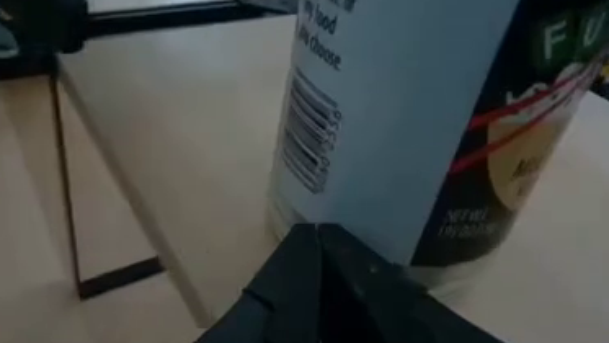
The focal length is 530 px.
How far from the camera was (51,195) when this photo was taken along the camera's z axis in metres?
0.33

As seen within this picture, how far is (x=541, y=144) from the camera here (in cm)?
10.1

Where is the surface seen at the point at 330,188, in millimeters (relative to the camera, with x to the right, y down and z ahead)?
(5, 3, 109)

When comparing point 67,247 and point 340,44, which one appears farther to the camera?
point 67,247

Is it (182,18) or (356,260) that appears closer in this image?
(356,260)

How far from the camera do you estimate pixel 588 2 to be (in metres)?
0.08

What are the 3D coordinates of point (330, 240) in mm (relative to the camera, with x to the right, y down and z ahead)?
(4, 12, 96)

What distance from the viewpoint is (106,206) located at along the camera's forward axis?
1.098 feet

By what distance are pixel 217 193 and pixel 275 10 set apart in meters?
0.47

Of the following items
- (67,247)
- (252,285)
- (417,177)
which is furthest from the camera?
(67,247)

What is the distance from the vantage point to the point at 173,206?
138mm

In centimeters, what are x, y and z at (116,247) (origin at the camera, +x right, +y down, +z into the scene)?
(-11.2, 4.5, 31.0)

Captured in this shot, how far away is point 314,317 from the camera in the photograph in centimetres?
6.7

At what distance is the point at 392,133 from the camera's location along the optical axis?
9.7 centimetres

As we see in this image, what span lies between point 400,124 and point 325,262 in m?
0.03

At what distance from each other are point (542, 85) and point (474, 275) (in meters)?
0.05

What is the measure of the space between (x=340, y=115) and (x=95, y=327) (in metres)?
0.22

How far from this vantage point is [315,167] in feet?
0.36

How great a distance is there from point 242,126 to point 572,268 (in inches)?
4.06

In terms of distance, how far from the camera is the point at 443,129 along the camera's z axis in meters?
0.10

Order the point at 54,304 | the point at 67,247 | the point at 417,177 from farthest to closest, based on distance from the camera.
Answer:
the point at 67,247, the point at 54,304, the point at 417,177

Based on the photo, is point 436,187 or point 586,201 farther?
point 586,201

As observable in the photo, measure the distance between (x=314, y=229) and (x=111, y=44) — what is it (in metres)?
0.14
